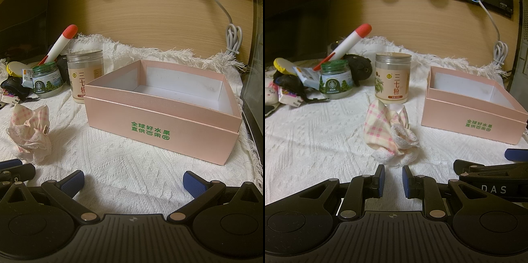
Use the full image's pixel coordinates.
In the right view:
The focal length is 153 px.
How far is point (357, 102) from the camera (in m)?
0.314
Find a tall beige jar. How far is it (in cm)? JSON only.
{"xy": [392, 79], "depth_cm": 28.0}
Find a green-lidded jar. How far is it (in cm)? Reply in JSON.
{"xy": [336, 80], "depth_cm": 29.6}
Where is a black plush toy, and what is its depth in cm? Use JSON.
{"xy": [359, 65], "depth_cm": 33.8}
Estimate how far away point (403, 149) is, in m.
0.162
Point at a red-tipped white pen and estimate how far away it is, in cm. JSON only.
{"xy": [347, 46], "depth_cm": 31.4}
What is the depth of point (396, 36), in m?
0.405
